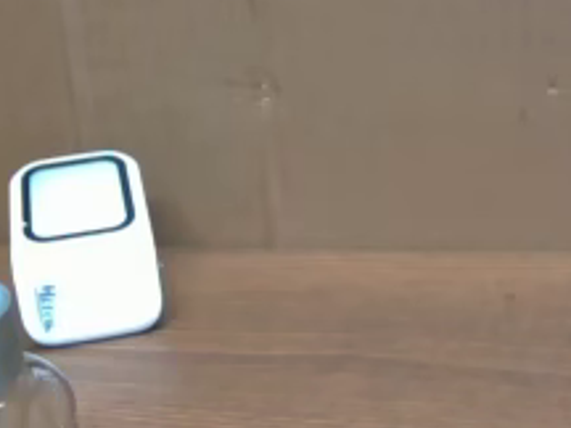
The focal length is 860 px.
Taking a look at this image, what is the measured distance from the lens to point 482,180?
2.010 feet

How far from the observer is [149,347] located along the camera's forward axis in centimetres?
52.4

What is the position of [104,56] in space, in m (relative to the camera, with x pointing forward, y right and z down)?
(0.638, -0.136, -0.116)

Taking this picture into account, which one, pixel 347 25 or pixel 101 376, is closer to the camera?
pixel 101 376

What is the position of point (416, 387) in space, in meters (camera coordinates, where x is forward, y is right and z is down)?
(0.465, 0.070, 0.094)

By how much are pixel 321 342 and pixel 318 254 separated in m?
0.130

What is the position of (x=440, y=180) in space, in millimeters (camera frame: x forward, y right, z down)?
(620, 107, -22)

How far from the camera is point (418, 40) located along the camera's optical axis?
588 millimetres

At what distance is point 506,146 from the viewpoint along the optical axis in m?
0.601

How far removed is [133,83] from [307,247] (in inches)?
7.09

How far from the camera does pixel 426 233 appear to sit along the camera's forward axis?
0.636 meters

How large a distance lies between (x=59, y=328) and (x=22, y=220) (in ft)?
0.251

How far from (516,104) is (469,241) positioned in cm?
10.3

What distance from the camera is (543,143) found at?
1.953ft

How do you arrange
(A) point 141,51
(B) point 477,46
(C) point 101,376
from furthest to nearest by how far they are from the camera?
(A) point 141,51 → (B) point 477,46 → (C) point 101,376

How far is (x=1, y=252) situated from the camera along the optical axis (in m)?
0.691

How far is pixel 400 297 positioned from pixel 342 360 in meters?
0.089

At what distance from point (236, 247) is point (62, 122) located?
16.7 cm

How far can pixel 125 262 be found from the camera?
52.7 centimetres

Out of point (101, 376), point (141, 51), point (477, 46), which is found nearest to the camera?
point (101, 376)

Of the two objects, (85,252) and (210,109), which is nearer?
(85,252)

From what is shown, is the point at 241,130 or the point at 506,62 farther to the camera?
the point at 241,130

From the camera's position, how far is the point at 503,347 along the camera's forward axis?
499 mm
